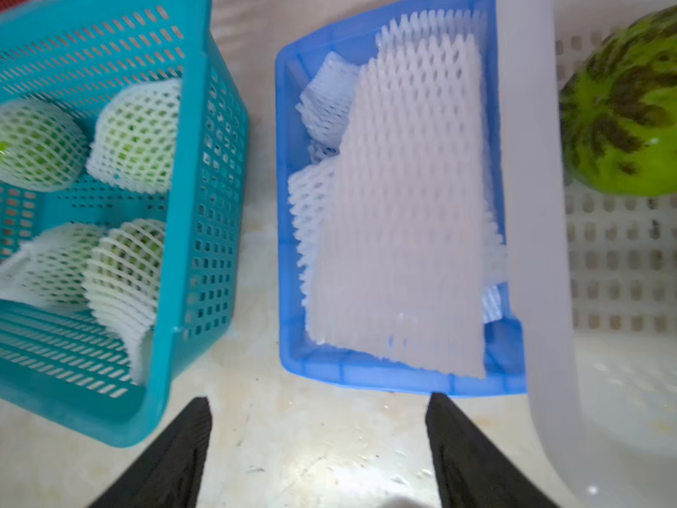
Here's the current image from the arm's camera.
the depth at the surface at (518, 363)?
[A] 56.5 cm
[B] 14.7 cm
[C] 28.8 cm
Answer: [B]
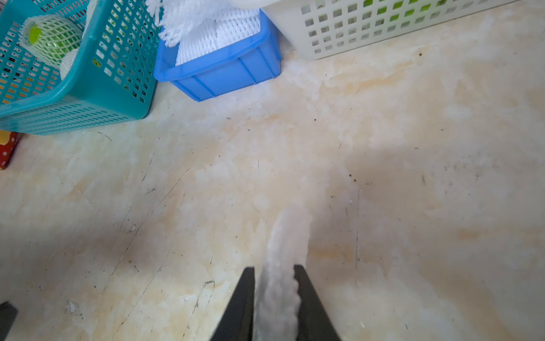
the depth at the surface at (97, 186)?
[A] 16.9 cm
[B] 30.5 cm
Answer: [B]
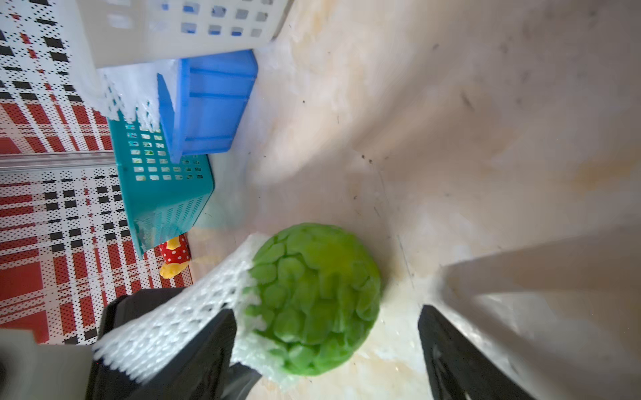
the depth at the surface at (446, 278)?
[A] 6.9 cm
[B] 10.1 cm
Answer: [B]
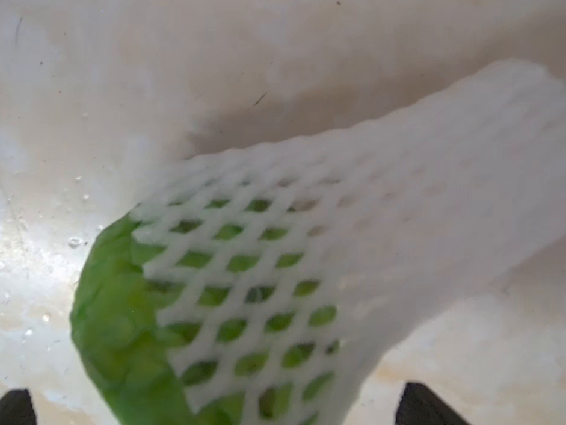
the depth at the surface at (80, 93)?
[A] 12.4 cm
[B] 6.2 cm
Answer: [A]
